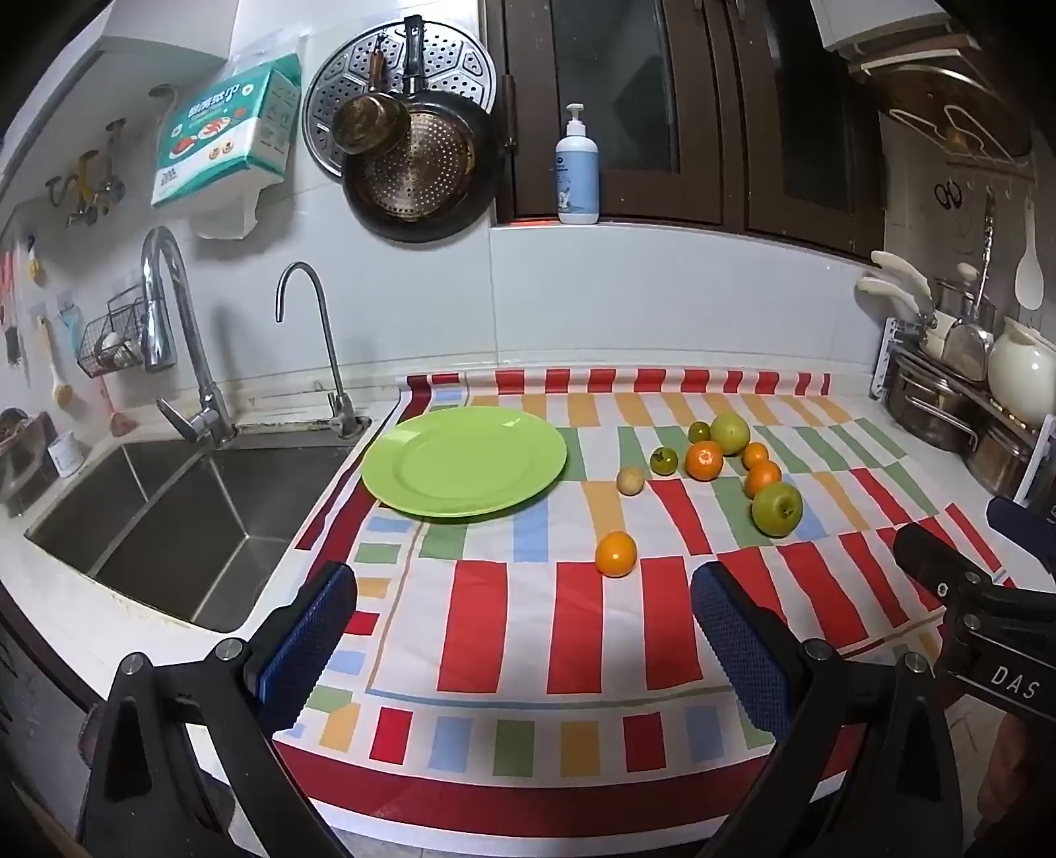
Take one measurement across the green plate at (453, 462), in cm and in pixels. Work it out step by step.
True size: about 21.7 cm
Edge pixels: (361, 473), (566, 449)
Apparent size = sqrt((566 - 361)^2 + (473 - 449)^2) = 206 px
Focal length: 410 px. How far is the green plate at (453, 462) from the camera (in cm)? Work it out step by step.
Distance from the camera = focal length * true size / apparent size = 410 * 21.7 / 206 = 43.2 cm
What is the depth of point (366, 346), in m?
0.593
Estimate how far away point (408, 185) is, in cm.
42.9
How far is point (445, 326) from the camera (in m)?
0.577
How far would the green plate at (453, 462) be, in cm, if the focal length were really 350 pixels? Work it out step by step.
Distance from the camera = focal length * true size / apparent size = 350 * 21.7 / 206 = 36.9 cm
